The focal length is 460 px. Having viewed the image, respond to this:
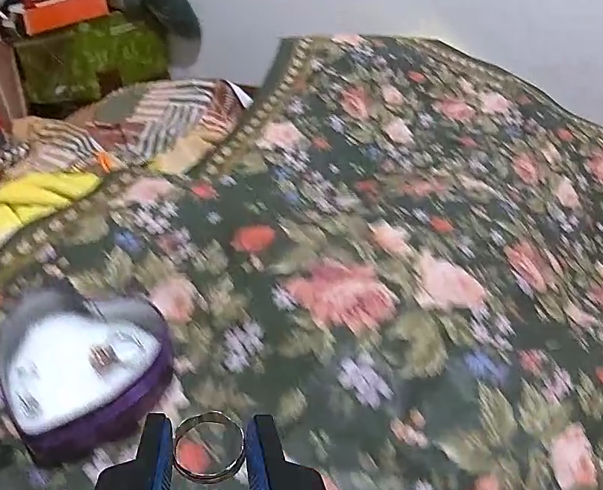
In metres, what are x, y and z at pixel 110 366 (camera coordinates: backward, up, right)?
(-0.215, -0.061, -0.097)

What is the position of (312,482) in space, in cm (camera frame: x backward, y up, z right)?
(-8.8, -4.9, 0.4)

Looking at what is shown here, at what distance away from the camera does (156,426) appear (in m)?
0.10

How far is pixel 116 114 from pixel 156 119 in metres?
0.12

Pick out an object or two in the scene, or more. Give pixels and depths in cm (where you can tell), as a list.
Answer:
- plain silver ring (210, 447)
- heart-shaped tin (86, 377): 21.1 cm

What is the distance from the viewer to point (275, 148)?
1.868 feet

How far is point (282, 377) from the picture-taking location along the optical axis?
23.9 cm

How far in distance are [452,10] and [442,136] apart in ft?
2.97

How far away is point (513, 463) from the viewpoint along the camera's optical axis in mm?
202

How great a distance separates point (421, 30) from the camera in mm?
1350

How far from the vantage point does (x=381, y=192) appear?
523mm

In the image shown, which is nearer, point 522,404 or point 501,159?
point 522,404

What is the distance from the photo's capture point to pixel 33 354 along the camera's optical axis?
22.3cm

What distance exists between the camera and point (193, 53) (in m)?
1.72

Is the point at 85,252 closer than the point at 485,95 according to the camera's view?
Yes

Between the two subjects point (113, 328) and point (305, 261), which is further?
point (305, 261)

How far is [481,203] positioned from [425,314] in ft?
0.72
